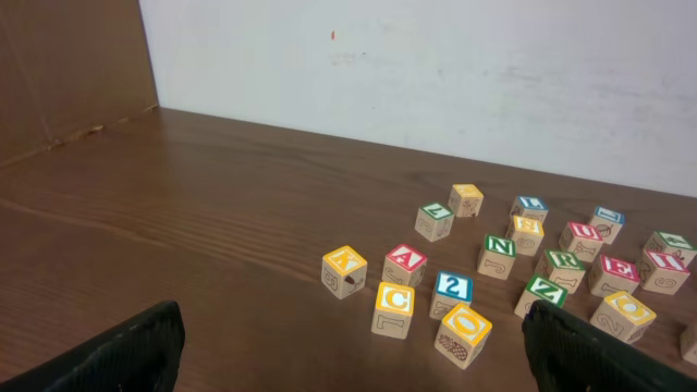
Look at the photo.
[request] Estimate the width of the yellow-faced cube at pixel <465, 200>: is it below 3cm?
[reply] No.
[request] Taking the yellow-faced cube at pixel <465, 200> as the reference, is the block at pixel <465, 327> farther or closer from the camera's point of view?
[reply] Closer.
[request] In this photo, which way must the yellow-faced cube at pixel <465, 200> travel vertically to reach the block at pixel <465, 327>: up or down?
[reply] Down.
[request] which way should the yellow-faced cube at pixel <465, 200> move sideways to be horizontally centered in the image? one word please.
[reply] Left.
